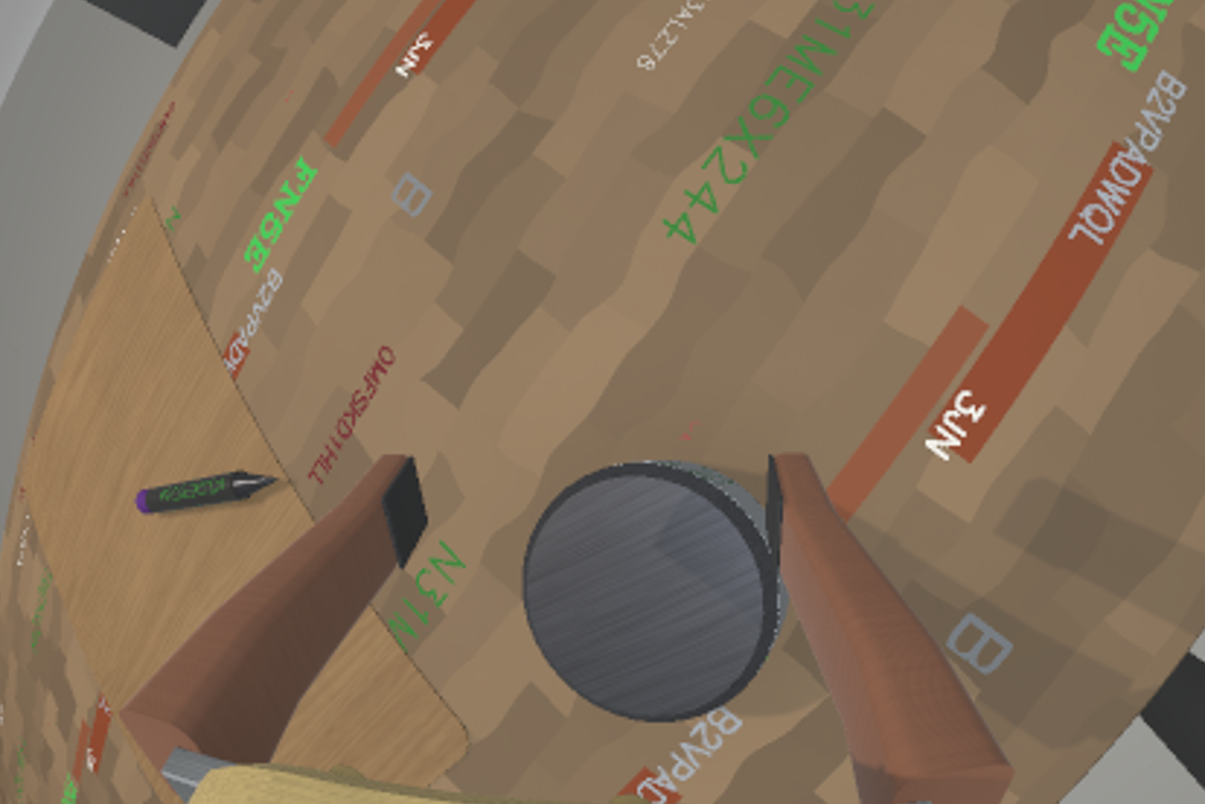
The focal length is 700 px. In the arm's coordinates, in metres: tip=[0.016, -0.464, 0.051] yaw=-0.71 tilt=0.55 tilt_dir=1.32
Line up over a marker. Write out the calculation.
Marker: pixel (202, 490)
Going straight down, the gripper lands at: (650, 480)
Gap right in the picture ≈ -0.247 m
Gap up in the picture ≈ -0.016 m
Picture right, in the arm's axes = (cos(yaw), sin(yaw)) = (cos(-0.71), sin(-0.71)) = (0.758, -0.652)
Picture up, in the arm's axes = (-sin(yaw), cos(yaw)) = (0.652, 0.758)
Move = gap right × picture right + gap up × picture up = -0.247 × (0.758, -0.652) + (-0.016) × (0.652, 0.758) = (-0.198, 0.149) m
Goal = tip + move = (0.016, -0.464) + (-0.198, 0.149) = (-0.182, -0.315) m
Length of the move = √((-0.198)² + 0.149²) = 0.248 m
Lined up already (within 0.02 m)? 0.248 ≥ 0.02, so no
